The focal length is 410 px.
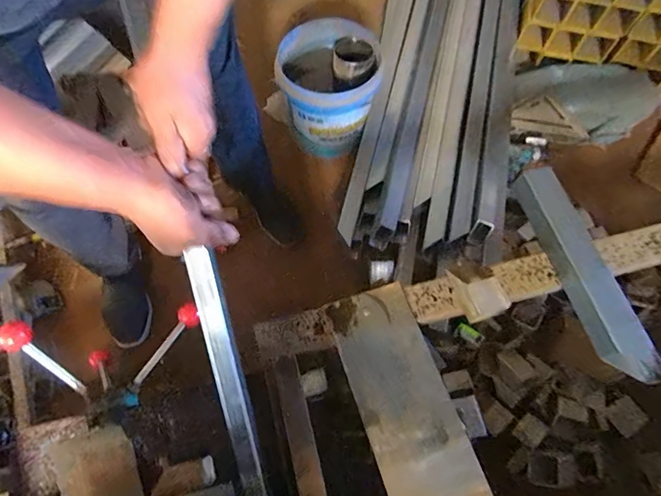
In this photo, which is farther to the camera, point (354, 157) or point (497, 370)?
point (354, 157)

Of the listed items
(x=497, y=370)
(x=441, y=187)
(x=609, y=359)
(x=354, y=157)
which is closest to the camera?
(x=609, y=359)

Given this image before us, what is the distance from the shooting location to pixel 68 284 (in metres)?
1.004

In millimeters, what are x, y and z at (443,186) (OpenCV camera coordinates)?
(266, -147, 1005)

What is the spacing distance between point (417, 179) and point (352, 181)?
15.7 centimetres

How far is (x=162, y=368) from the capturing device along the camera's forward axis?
2.151ft

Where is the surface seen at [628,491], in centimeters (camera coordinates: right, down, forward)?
(56.4, 46.3, 83.2)

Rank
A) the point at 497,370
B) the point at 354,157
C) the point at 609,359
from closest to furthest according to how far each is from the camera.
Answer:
1. the point at 609,359
2. the point at 497,370
3. the point at 354,157

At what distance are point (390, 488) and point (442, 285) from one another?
25.1cm

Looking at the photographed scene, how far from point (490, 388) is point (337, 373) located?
52.9cm

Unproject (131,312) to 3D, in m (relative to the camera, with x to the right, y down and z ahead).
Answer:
(-0.457, 0.148, 0.911)

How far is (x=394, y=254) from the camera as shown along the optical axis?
39.47 inches

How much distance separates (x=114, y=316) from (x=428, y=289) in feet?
2.378

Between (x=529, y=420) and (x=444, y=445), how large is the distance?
0.492m

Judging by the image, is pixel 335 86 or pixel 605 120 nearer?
pixel 335 86

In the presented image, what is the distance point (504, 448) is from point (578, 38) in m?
1.062

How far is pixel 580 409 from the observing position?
874mm

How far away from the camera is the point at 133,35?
421 millimetres

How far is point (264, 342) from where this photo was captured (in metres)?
0.524

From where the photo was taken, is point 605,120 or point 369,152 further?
point 605,120

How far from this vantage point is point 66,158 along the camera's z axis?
0.350 metres

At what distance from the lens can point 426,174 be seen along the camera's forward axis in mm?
1027

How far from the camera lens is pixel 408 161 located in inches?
41.12
